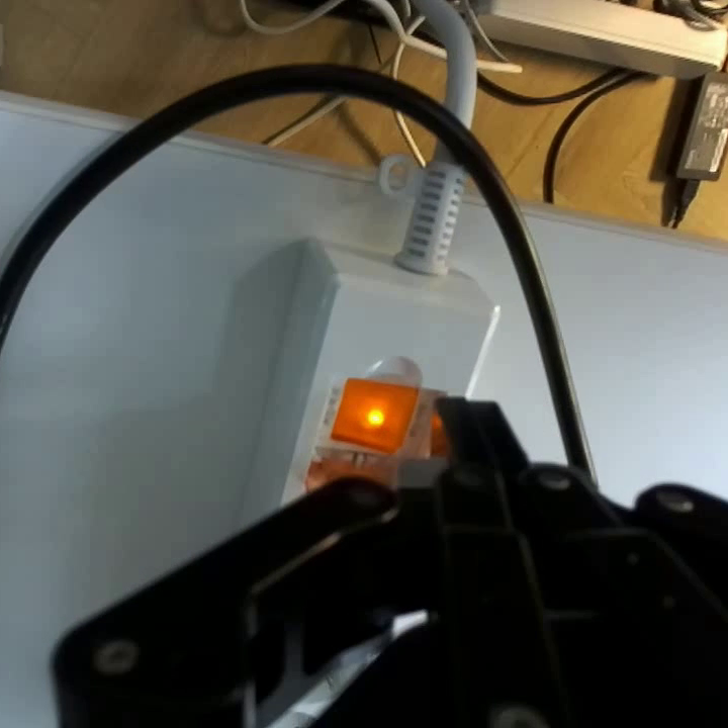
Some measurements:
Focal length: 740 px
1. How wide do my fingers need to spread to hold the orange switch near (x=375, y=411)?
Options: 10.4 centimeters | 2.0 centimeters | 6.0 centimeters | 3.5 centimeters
2.0 centimeters
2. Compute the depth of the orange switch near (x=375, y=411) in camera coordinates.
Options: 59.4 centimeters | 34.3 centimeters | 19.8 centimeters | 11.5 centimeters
19.8 centimeters
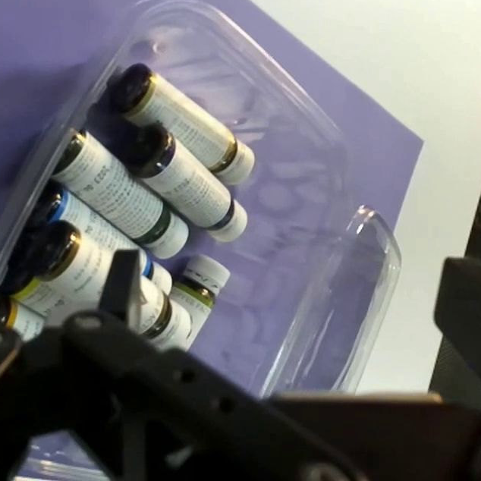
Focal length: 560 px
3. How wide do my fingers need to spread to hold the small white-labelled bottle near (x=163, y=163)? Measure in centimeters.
2.2 centimeters
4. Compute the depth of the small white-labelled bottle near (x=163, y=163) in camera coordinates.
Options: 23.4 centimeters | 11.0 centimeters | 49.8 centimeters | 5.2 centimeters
23.4 centimeters
